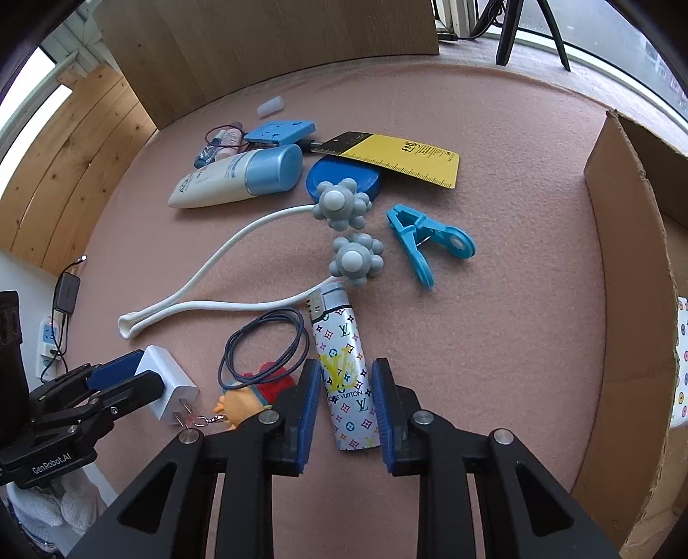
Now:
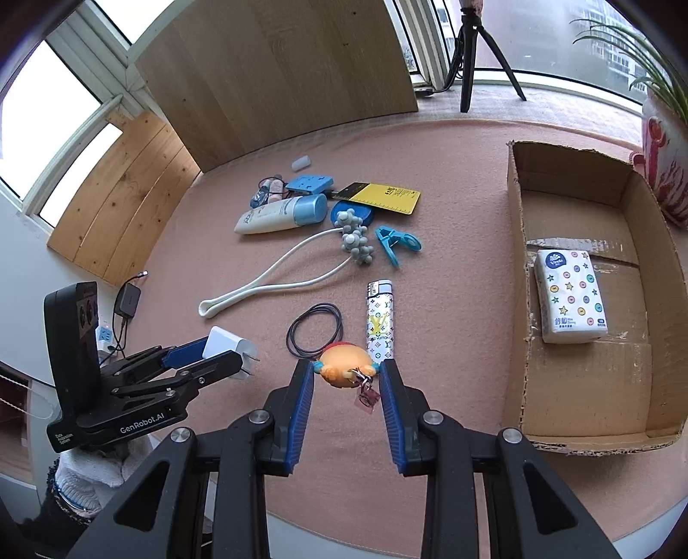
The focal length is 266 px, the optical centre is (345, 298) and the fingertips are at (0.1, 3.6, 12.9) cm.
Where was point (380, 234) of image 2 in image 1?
[398, 221]
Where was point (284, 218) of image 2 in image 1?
[230, 184]
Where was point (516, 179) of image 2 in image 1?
[643, 173]
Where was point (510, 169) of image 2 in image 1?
[612, 151]
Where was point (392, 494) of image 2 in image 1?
out of view
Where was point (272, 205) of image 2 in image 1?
[219, 163]
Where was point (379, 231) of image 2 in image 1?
[395, 213]
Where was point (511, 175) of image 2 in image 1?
[614, 161]
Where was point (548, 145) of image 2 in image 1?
[643, 129]
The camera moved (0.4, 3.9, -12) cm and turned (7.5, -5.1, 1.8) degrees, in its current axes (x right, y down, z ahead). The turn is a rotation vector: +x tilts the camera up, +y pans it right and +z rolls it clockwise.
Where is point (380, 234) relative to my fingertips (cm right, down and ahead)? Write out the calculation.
Match in image 1: (398, 221)
Lens distortion: small
Corrected for the turn = (398, 221) rotated by (-7.5, 5.1, -1.8) degrees = (419, 254)
Disparity in x = 419 - 380 = 39 px
Pixels from centre = 419 - 345 = 74 px
Depth = (focal length × move right - pixels from centre × move ahead) / disparity = (266 × 0.4 - 74 × (-12)) / 39 = (106.4 - (-888)) / 39 = 994.4 / 39 = 25.5 cm
Right of the camera ≈ 3.5 cm
Down from the camera ≈ -6.3 cm
From the fingertips = (right, down, depth) - fingertips = (3.5, -6.3, 25.5) - (0.1, 3.6, 12.9) = (3.4, -9.9, 12.6) cm
Between the fingers? no
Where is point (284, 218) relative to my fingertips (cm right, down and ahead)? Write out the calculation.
Match in image 1: (230, 184)
Lens distortion: too large to triangulate
Depth by eye ≈ 30.3 cm
Right of the camera ≈ -7.3 cm
Down from the camera ≈ -9.6 cm
From the fingertips = (right, down, depth) - fingertips = (-7.3, -9.6, 30.3) - (0.1, 3.6, 12.9) = (-7.4, -13.2, 17.4) cm
Between the fingers? no
